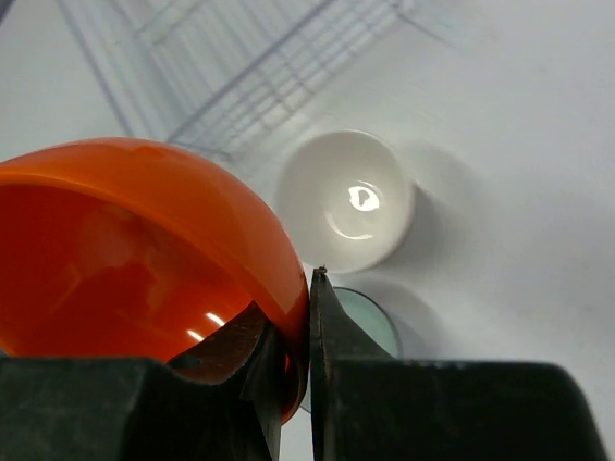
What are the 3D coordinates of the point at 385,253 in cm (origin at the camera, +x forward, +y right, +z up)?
(36.7, 6.7, -2.0)

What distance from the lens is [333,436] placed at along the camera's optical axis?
0.100 ft

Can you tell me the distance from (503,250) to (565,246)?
5.0 cm

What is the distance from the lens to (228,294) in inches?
6.89

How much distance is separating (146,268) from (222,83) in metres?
0.38

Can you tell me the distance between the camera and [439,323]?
391 mm

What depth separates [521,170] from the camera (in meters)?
0.38

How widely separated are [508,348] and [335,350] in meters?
0.34

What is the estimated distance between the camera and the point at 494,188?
386mm

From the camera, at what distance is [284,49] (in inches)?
18.74

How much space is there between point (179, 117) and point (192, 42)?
0.309 feet

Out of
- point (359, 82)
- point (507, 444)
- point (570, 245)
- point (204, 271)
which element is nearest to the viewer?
point (507, 444)

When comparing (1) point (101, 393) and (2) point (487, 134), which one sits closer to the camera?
(1) point (101, 393)

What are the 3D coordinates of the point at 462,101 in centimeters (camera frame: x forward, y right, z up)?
(40.4, 14.7, 12.3)

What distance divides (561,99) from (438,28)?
0.444 feet

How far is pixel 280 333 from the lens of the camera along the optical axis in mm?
101

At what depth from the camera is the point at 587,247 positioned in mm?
356

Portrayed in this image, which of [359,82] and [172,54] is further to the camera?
[172,54]

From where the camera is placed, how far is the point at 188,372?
0.225ft

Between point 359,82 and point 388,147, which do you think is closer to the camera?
point 388,147

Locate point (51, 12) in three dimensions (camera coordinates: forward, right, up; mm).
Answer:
(612, -366, 312)

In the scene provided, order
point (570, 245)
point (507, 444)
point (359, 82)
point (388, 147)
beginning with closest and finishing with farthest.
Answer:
1. point (507, 444)
2. point (388, 147)
3. point (570, 245)
4. point (359, 82)

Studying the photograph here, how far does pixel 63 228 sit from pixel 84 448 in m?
0.14
